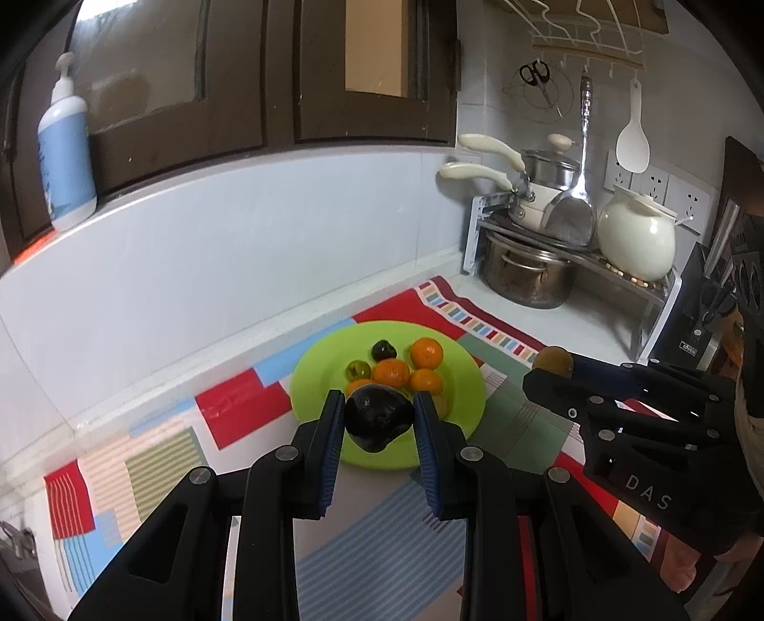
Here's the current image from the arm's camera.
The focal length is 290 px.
required jaw opening for the dark fruit at pixel (x=377, y=412) (cm) = 2.7
the green plate at pixel (x=319, y=371) / the dark fruit at pixel (x=377, y=412) distance (cm) = 24.4
the steel pot at pixel (x=531, y=277) camera distance (cm) = 45.3
